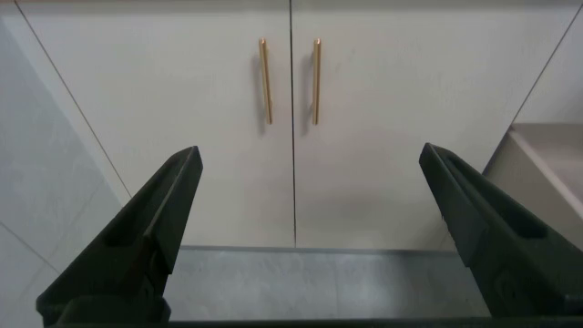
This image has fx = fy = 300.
Looking at this photo, what's the depth of the spot at <387, 95> in mm?
Answer: 495
How far away does the spot at <240, 31> sit from the point where this was shot in mm?
Answer: 430
is the spot at <239, 188> further away than 2000 millimeters from cam
Return a boolean.
Answer: false
Out of the spot at <480, 150> and the spot at <250, 70>, which is closer in?
Answer: spot at <250, 70>
Tell me how far into the scene the spot at <367, 268> sits, measured from the camera. Report lengths in mm.
Answer: 885
Not the pixel distance, the real one: how far is the spot at <239, 188> from the spot at <387, 95> in mm?
Answer: 364
